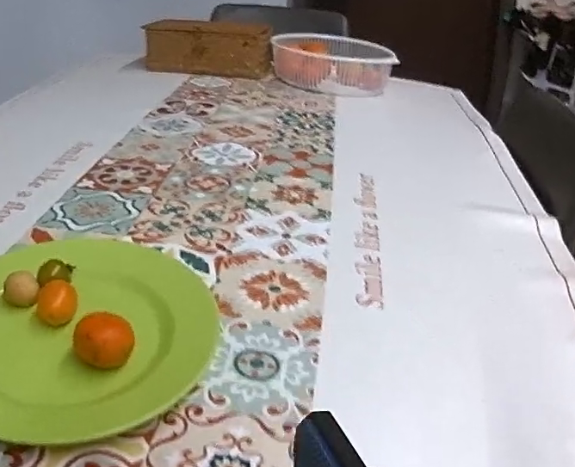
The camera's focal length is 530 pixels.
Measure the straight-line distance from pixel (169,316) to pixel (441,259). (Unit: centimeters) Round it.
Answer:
28 cm.
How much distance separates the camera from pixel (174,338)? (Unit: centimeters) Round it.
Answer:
35 cm.
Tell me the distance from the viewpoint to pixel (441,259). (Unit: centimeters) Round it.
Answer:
51 cm.
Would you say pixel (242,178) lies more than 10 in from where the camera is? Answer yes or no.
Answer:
Yes.
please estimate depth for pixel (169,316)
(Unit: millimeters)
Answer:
370 mm.
